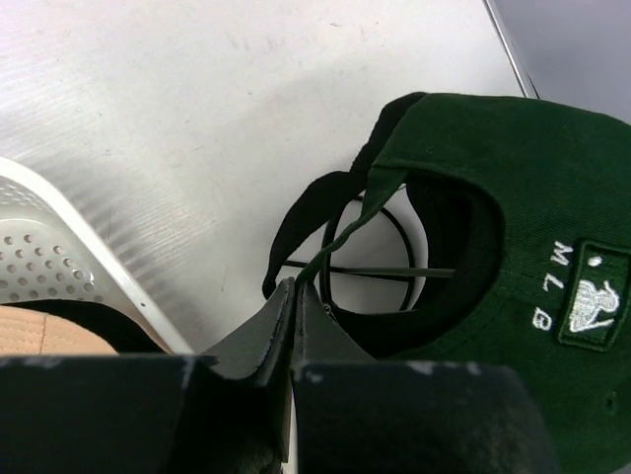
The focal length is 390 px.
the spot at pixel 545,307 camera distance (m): 0.129
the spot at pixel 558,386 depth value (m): 0.130
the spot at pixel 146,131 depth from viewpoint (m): 0.313
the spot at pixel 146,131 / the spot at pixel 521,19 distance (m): 0.440
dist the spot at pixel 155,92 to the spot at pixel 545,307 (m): 0.314
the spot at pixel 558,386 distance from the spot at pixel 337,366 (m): 0.132
